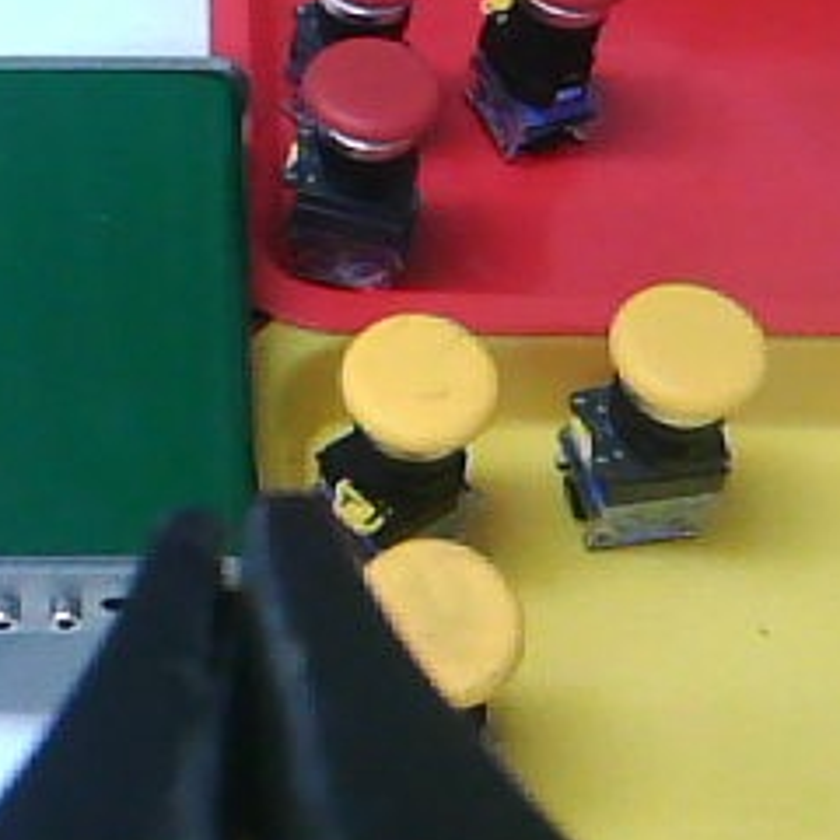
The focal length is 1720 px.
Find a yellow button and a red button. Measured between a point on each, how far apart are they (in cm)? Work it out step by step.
Yellow button: pixel (418, 369), depth: about 40.7 cm
Red button: pixel (369, 89), depth: about 46.2 cm
Gap in the image plane: about 6.9 cm
Depth gap = 46.2 - 40.7 = 5.5 cm
Total distance = sqrt(gap in the image plane^2 + depth gap^2) = sqrt(6.9^2 + 5.5^2) = 8.8 cm
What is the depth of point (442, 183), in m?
0.539
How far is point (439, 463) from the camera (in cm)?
41.4
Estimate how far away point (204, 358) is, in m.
0.415
